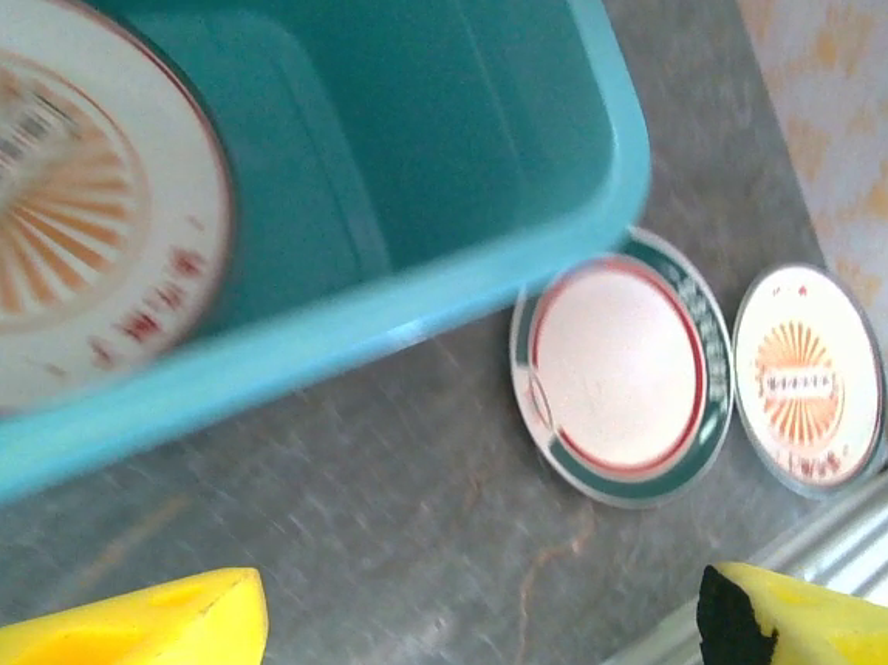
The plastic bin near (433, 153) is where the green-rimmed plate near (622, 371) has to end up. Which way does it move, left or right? left
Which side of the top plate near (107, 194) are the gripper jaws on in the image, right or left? right
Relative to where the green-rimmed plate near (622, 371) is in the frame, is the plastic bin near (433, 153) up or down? up
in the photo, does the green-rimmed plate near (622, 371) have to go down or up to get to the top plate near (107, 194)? up
